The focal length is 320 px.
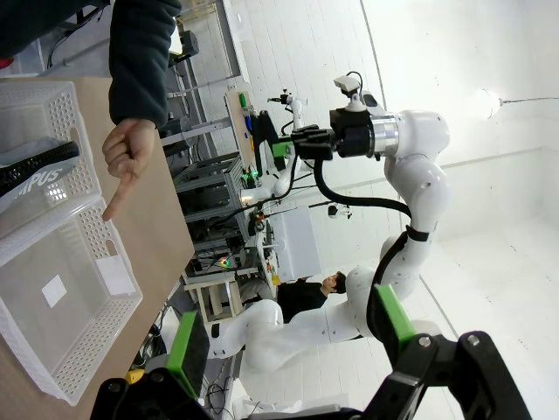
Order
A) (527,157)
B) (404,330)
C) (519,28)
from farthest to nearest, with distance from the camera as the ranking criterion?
(527,157) → (519,28) → (404,330)

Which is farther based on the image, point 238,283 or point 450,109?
point 450,109

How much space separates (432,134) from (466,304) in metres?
2.78

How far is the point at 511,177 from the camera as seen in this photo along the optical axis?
136.38 inches

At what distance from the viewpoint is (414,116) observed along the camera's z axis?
1.780 feet

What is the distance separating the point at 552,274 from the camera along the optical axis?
2381mm

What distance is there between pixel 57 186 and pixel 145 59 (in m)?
0.27

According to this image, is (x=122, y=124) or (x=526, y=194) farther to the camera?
(x=526, y=194)

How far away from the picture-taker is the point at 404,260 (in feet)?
1.98

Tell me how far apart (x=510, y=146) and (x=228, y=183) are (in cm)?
360.7

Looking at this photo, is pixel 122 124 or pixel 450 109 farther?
pixel 450 109

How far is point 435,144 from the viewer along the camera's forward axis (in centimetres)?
55.8

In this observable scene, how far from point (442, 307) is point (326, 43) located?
3.08 meters

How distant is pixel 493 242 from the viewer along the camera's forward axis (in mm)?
3414

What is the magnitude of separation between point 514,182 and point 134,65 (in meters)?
4.58

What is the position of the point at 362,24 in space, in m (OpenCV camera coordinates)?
(0.931, -2.166, 3.083)

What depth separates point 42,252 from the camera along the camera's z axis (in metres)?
0.40

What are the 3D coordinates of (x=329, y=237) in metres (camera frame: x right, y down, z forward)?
(0.630, 0.296, 4.078)

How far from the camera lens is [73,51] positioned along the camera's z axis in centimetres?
153.7

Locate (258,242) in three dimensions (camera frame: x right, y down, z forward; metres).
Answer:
(-0.180, 0.228, 2.567)

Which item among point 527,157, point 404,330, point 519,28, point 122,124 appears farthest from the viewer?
point 527,157

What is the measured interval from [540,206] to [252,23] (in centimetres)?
460.7

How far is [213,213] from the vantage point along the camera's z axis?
2.50 metres
